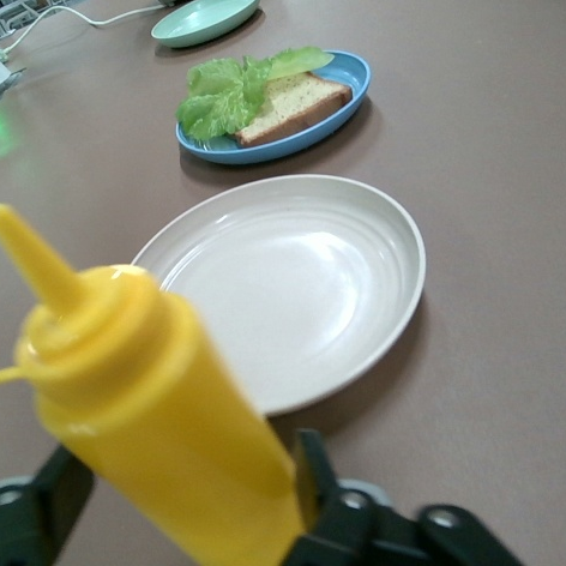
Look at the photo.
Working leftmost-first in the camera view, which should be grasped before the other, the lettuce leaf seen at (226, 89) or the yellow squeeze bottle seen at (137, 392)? the yellow squeeze bottle
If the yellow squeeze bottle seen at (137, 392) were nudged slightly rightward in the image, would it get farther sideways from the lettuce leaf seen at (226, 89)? no
